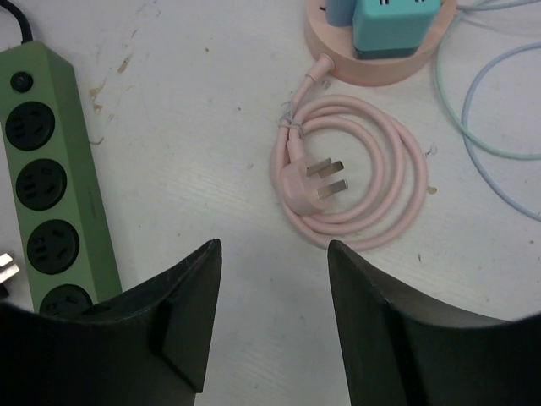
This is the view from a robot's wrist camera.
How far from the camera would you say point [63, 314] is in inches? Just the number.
8.3
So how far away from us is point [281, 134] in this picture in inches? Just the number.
9.0
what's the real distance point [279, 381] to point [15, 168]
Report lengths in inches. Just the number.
9.2
